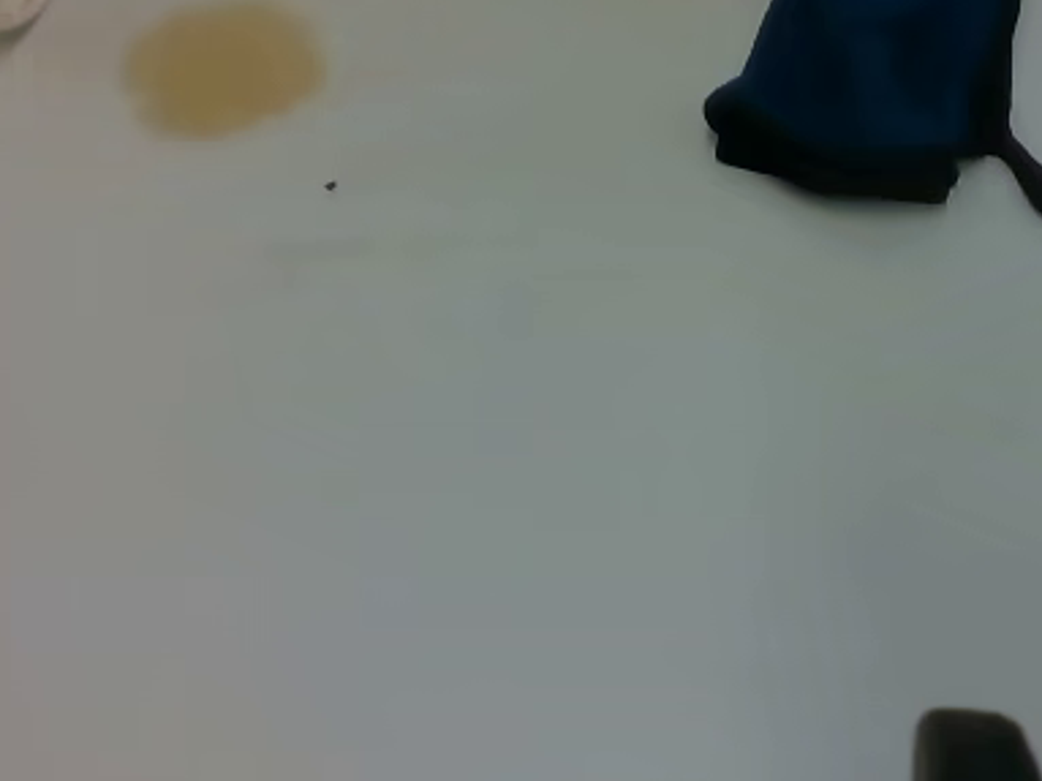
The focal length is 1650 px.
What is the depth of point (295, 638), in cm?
50.4
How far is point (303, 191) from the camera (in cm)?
59.5
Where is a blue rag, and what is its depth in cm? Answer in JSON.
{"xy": [874, 85], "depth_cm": 60.3}
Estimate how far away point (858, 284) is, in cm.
57.2
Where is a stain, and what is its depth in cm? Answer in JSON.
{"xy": [227, 66], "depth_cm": 62.6}
